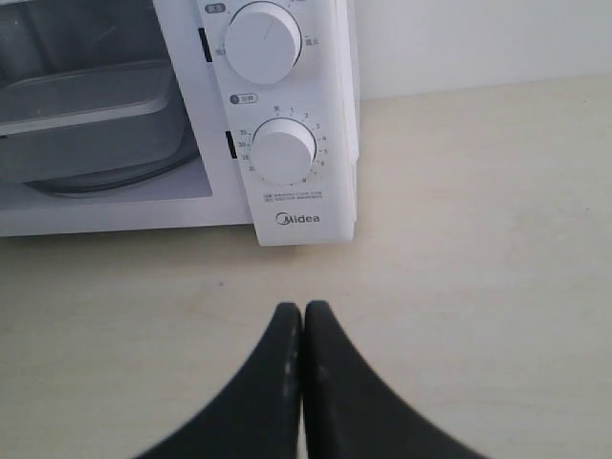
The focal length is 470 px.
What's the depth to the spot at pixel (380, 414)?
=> around 0.070 metres
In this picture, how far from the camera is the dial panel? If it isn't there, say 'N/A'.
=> around 0.328 metres
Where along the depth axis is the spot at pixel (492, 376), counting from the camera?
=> around 0.297 metres
